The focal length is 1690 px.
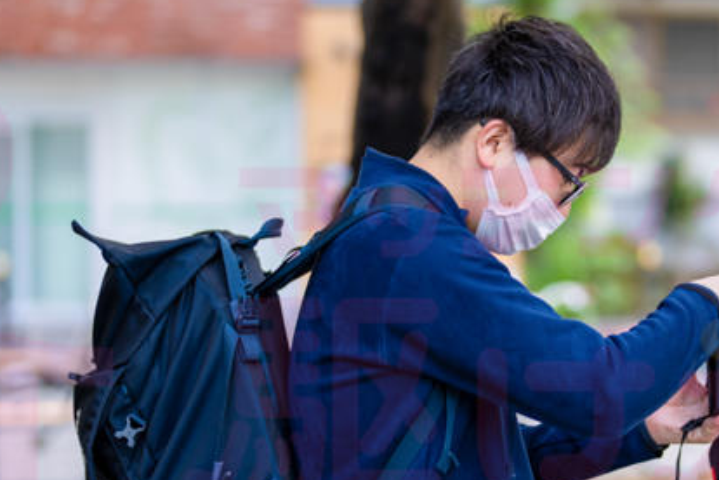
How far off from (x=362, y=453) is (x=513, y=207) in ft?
1.44

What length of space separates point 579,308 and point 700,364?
6.55 meters

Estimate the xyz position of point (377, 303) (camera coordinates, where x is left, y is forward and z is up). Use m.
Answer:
(-0.03, 2.41, -0.09)

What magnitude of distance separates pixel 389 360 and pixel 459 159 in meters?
0.34

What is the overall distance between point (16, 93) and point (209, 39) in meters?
3.06

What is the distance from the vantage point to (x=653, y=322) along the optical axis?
2.40 m

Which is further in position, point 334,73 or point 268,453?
point 334,73

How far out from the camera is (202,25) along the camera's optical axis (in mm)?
23979

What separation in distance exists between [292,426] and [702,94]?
27.5 meters

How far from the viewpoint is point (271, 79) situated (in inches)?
982

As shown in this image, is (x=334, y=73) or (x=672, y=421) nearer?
(x=672, y=421)

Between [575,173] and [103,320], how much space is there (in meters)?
0.75

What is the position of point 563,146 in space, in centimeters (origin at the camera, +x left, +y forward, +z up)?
(-30, 250, 14)

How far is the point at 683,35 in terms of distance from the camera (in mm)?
29346

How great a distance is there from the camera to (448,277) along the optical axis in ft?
7.71

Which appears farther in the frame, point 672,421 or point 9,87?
point 9,87

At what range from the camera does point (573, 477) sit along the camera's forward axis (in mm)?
2770

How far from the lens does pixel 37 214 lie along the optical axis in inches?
977

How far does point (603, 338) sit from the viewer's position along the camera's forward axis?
2375 mm

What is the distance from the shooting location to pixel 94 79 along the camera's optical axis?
81.7 ft

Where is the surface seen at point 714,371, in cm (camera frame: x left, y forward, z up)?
(-56, 262, -21)
